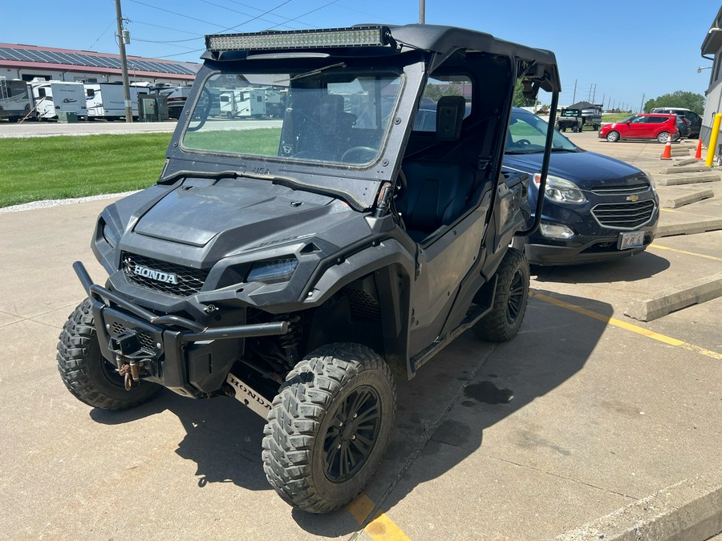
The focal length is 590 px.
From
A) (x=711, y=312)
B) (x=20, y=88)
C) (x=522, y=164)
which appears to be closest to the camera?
(x=711, y=312)

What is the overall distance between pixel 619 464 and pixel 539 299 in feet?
9.68

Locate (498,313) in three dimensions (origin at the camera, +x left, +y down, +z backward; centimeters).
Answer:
(-107, 34, -461)

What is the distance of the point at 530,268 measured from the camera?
7352mm

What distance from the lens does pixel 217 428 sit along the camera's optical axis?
3549mm

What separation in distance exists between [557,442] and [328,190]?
1.98 metres

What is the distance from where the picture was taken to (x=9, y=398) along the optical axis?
12.5 ft

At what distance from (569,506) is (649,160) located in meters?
19.9

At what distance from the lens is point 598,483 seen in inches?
120

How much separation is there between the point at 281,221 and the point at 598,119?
44.2m

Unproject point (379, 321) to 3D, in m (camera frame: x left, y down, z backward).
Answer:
(-0.10, 0.27, -3.14)

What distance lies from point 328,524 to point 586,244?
4702 mm

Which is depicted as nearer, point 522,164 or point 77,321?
point 77,321

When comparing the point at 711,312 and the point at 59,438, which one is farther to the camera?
the point at 711,312

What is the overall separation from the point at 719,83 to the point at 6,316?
1190 inches

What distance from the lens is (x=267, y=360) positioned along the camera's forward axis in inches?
121

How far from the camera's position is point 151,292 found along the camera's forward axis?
2740 mm

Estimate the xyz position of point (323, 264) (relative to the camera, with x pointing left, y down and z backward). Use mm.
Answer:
(157, -27, -2482)

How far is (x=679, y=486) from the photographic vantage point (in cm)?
286

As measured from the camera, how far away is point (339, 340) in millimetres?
3215

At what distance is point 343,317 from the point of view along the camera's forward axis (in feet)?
10.4

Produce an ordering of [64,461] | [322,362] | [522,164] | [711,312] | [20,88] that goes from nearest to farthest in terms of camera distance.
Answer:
1. [322,362]
2. [64,461]
3. [711,312]
4. [522,164]
5. [20,88]

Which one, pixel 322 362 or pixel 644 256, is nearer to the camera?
pixel 322 362
